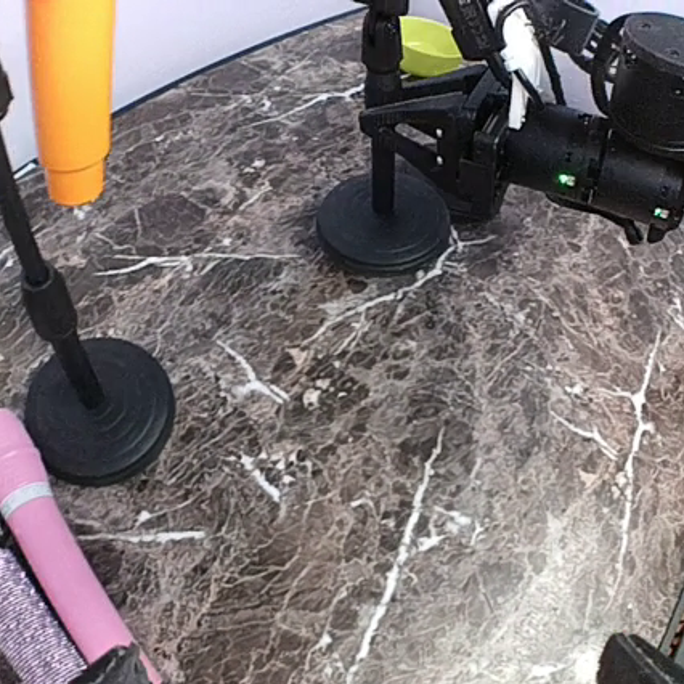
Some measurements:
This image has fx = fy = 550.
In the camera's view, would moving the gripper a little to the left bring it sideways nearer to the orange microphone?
yes
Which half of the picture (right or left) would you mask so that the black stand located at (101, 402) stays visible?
right
